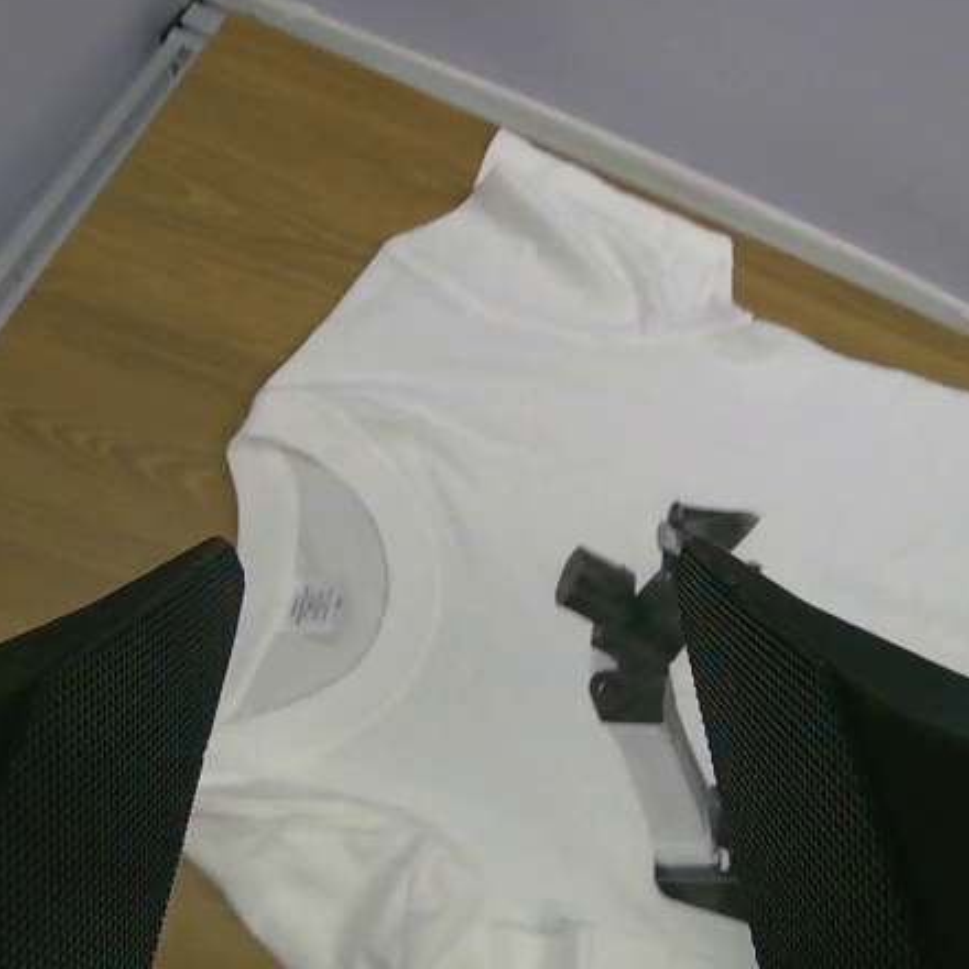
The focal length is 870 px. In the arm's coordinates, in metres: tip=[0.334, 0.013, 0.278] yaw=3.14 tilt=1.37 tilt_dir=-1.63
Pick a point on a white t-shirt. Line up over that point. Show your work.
White t-shirt: at (540, 368)
Spot straight below the gripper: (304, 768)
Gap right in the image: about 0.113 m
Gap up in the image: about 0.223 m
Image right, in the arm's axes = (cos(yaw), sin(yaw)) = (cos(3.14), sin(3.14)) = (-1.000, 0.002)
Image up, in the arm's axes = (-sin(yaw), cos(yaw)) = (-0.002, -1.000)
Move = gap right * image right + gap up * image up = 0.113 * (-1.000, 0.002) + 0.223 * (-0.002, -1.000) = (-0.113, -0.223) m
New position = tip + move = (0.334, 0.013) + (-0.113, -0.223) = (0.221, -0.210) m
Length of the move = sqrt((-0.113)^2 + (-0.223)^2) = 0.250 m
Lined up before moving (within 0.02 m)? 0.250 >= 0.02, so no
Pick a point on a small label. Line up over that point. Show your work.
Small label: at (316, 604)
Spot straight below the gripper: (304, 768)
Gap right in the image: about -0.002 m
Gap up in the image: about 0.074 m
Image right, in the arm's axes = (cos(yaw), sin(yaw)) = (cos(3.14), sin(3.14)) = (-1.000, 0.002)
Image up, in the arm's axes = (-sin(yaw), cos(yaw)) = (-0.002, -1.000)
Move = gap right * image right + gap up * image up = -0.002 * (-1.000, 0.002) + 0.074 * (-0.002, -1.000) = (0.002, -0.074) m
New position = tip + move = (0.334, 0.013) + (0.002, -0.074) = (0.336, -0.061) m
Length of the move = sqrt(0.002^2 + (-0.074)^2) = 0.074 m
Lined up before moving (within 0.02 m)? 0.074 >= 0.02, so no
